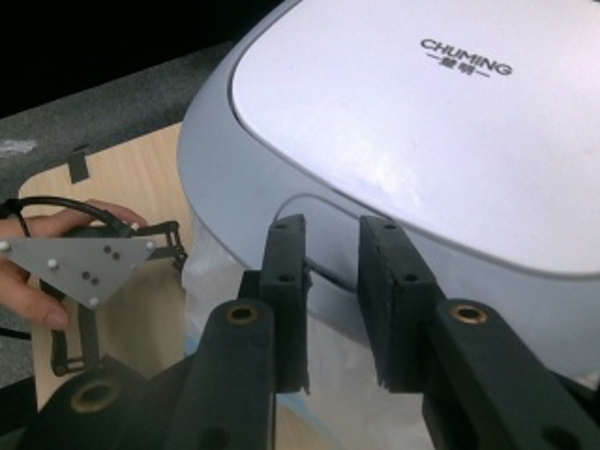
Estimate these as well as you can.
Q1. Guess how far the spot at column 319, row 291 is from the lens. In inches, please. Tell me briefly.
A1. In this image, the depth of the spot at column 319, row 291 is roughly 4.1 inches.

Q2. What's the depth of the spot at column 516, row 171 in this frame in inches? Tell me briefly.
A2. The spot at column 516, row 171 is at a depth of 4.8 inches.

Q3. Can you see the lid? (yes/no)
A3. yes

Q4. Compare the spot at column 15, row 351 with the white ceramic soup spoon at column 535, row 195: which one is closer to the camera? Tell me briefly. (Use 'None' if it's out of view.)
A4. None

